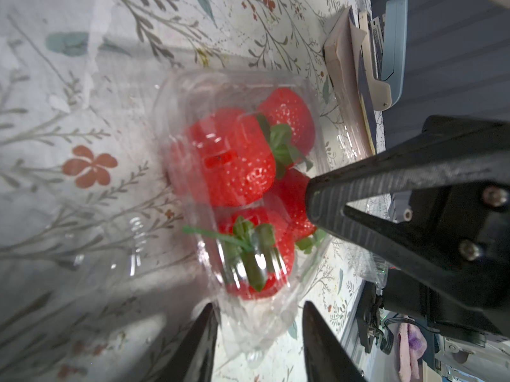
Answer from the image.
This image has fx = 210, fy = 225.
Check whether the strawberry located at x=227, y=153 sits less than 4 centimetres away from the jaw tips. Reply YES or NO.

NO.

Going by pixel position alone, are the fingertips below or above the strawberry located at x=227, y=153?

Below.

